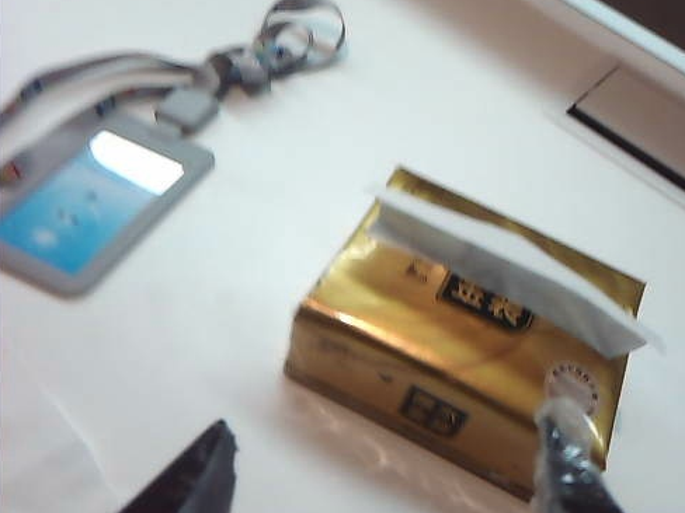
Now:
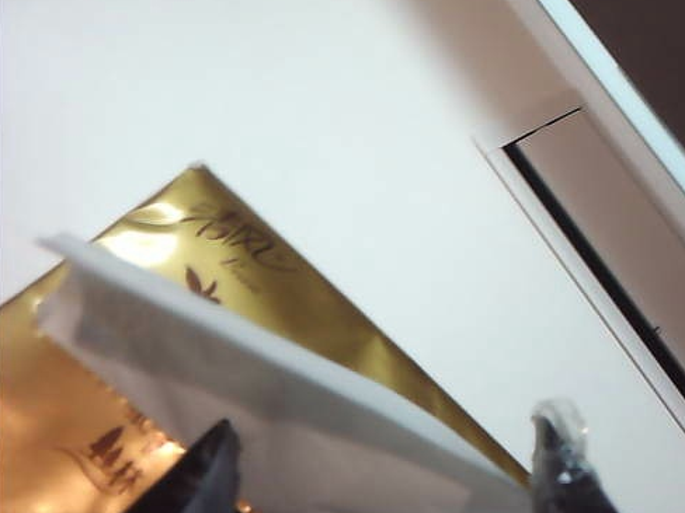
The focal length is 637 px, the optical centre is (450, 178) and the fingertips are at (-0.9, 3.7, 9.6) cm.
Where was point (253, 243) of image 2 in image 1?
[435, 191]
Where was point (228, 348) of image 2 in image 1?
[445, 235]
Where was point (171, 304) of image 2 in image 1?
[418, 216]
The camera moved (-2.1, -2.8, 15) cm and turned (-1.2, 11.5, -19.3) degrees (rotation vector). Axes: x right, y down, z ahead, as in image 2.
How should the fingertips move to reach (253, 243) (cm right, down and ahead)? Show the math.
Same point in image 1: (435, 191)
Lens distortion: small
Corrected for the turn = (435, 191) rotated by (1.2, -11.5, 19.3) degrees = (306, 150)
Shift in y = 150 − 243 = -93 px
Pixels from centre = 150 − 178 = -28 px
Depth = (focal length × move down − pixels from centre × move ahead) ÷ shift = (637 × (-2.8) − (-28) × 15) ÷ (-93) = (-1783.6 − (-420)) ÷ (-93) = -1363.6 ÷ (-93) = 14.7 cm
Right of the camera = (x − centre x) × depth ÷ focal length = (253 − 450) × 14.7 ÷ 637 = -4.5 cm
Down from the camera = (y − centre y) × depth ÷ focal length = (243 − 178) × 14.7 ÷ 637 = 1.5 cm
Offset = (right, down, depth) − fingertips = (-4.5, 1.5, 14.7) − (-0.9, 3.7, 9.6) = (-3.6, -2.2, 5.1) cm
Would closing now pinch that exact spot? no
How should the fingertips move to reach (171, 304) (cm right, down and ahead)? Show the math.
Same point in image 1: (418, 216)
Lens distortion: small
Corrected for the turn = (418, 216) rotated by (1.2, -11.5, 19.3) degrees = (280, 169)
Shift in y = 169 − 304 = -135 px
Pixels from centre = 169 − 178 = -9 px
Depth = (focal length × move down − pixels from centre × move ahead) ÷ shift = (637 × (-2.8) − (-9) × 15) ÷ (-135) = (-1783.6 − (-135)) ÷ (-135) = -1648.6 ÷ (-135) = 12.2 cm
Right of the camera = (x − centre x) × depth ÷ focal length = (171 − 450) × 12.2 ÷ 637 = -5.3 cm
Down from the camera = (y − centre y) × depth ÷ focal length = (304 − 178) × 12.2 ÷ 637 = 2.4 cm
Offset = (right, down, depth) − fingertips = (-5.3, 2.4, 12.2) − (-0.9, 3.7, 9.6) = (-4.4, -1.3, 2.6) cm
Would closing now pinch that exact spot? no
